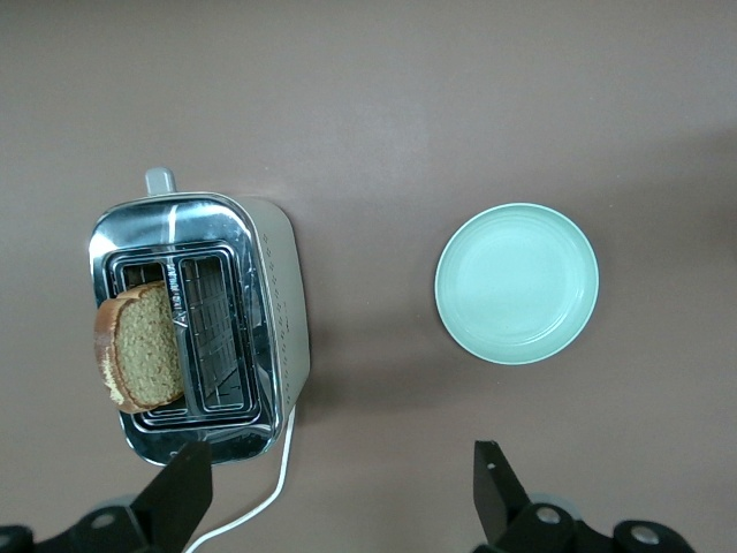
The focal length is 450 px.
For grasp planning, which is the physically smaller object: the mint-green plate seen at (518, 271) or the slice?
The slice.
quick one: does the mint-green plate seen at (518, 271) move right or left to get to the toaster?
Left.
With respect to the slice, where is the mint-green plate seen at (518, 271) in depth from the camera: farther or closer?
Farther.
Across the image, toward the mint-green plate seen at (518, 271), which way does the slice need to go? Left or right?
Right.
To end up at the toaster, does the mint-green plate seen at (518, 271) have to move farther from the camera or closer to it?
Closer.
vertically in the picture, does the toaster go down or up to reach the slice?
Down.
